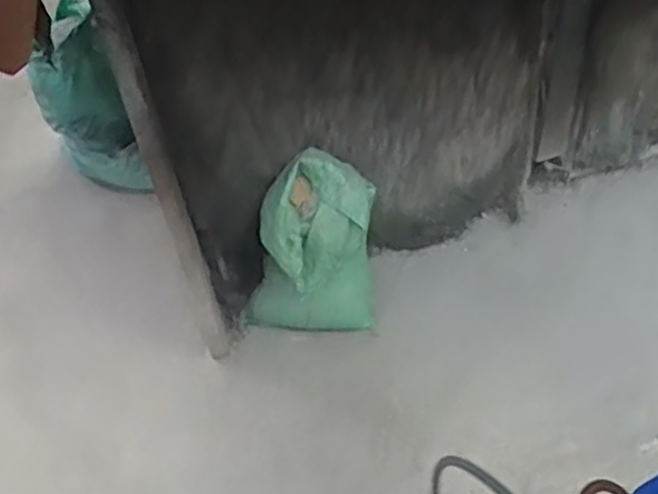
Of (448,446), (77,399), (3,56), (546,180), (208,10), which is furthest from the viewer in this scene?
(546,180)

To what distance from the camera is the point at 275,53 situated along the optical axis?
160.4 cm

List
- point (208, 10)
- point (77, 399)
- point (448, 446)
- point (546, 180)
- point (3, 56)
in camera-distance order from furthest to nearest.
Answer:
point (546, 180) → point (77, 399) → point (448, 446) → point (208, 10) → point (3, 56)

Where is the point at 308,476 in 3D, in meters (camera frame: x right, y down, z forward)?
(-0.049, 0.542, 1.683)

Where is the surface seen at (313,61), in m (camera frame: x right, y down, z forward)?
(-0.036, -0.428, 1.641)

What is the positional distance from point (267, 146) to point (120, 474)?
86.2cm

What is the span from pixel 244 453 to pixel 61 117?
1168mm

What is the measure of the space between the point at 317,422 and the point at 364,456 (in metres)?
0.141

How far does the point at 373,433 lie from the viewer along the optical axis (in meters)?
1.714

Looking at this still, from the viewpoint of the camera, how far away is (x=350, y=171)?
172.9 centimetres

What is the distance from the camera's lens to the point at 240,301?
1.944 meters

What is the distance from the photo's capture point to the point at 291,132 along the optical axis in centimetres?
178.2

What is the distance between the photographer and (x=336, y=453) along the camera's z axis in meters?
1.709

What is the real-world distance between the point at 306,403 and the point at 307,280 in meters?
0.316

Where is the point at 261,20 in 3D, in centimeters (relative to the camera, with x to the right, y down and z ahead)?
(-14.7, -48.9, 153.7)

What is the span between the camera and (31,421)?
179.4 cm

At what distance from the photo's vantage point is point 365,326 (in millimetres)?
1838

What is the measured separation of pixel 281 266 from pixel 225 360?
32.4 centimetres

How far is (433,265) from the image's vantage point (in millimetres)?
2094

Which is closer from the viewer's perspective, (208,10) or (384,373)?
(208,10)

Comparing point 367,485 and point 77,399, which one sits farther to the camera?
point 77,399

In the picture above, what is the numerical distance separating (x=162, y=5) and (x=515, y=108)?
36.68 inches

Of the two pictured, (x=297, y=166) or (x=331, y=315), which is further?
(x=331, y=315)
